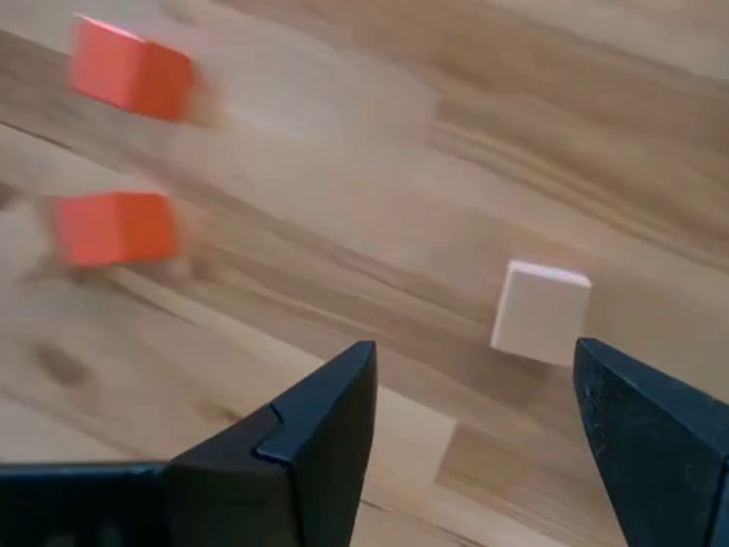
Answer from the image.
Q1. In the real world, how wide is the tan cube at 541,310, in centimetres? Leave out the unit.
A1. 3.1

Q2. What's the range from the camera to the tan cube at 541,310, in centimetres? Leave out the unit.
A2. 17.6

